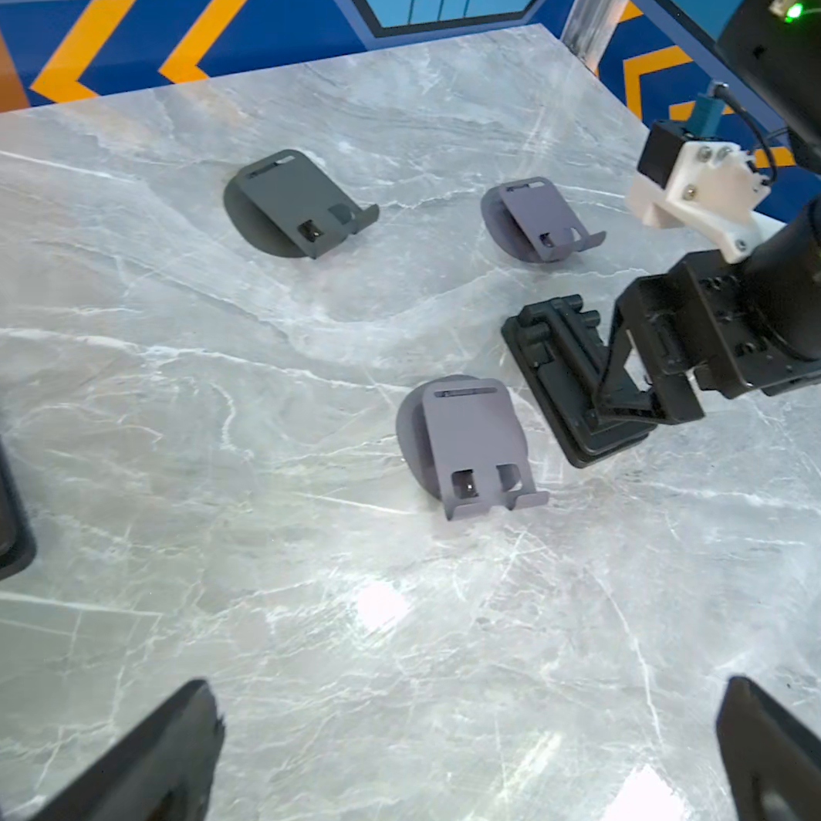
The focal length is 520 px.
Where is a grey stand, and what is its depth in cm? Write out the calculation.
Location: (459, 432)
Edges: (439, 380), (488, 509)
Size in pixels = √((488 − 439)² + (509 − 380)²) = 138 px
Actual size ≈ 7.9 cm
Depth = focal length × actual size ÷ size in pixels = 520 × 7.9 ÷ 138 = 29.8 cm
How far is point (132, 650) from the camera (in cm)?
22.7
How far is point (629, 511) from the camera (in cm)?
33.8
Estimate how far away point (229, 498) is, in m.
0.268
